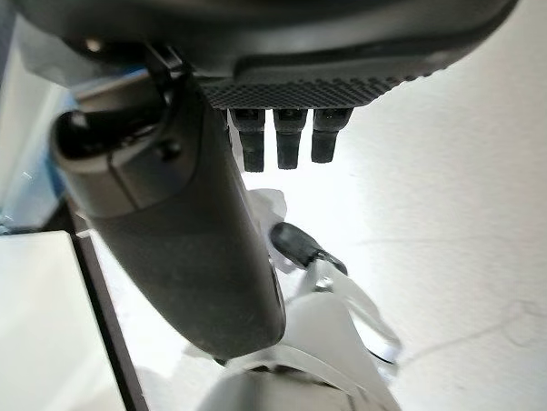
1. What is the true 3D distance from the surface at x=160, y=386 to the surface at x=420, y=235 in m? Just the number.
0.699
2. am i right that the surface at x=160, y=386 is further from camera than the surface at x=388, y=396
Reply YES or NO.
YES
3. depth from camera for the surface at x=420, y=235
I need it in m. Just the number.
0.627
